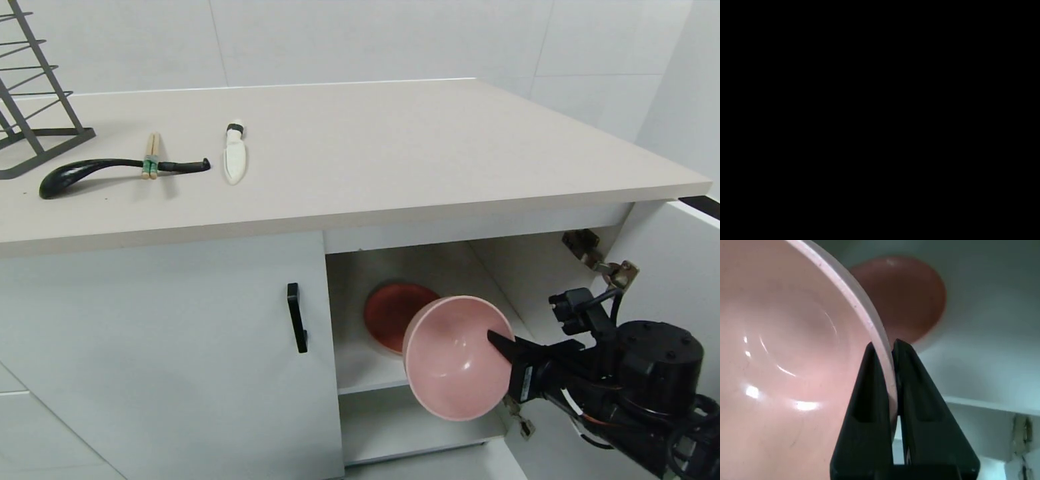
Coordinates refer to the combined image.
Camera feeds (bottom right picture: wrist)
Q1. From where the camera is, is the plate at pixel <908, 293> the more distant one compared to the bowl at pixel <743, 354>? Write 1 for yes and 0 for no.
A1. 1

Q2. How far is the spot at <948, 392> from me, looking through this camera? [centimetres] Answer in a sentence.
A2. From the viewpoint of this photo, the spot at <948, 392> is 27.1 centimetres away.

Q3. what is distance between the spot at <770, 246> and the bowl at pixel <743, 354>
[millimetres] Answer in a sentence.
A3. Taking depth into account, the spot at <770, 246> and the bowl at pixel <743, 354> are 80 millimetres apart.

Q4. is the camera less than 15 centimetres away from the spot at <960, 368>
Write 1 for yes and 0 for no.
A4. 0

